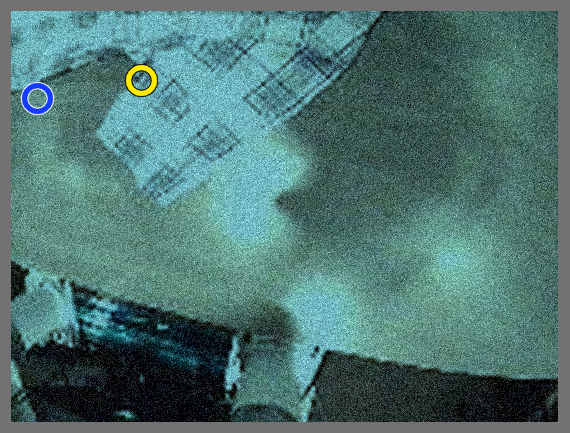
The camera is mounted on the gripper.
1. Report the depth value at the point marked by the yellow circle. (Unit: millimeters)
About 236 millimetres.
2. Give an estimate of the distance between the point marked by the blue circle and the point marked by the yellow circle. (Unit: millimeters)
About 167 millimetres.
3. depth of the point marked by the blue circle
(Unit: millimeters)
About 249 millimetres.
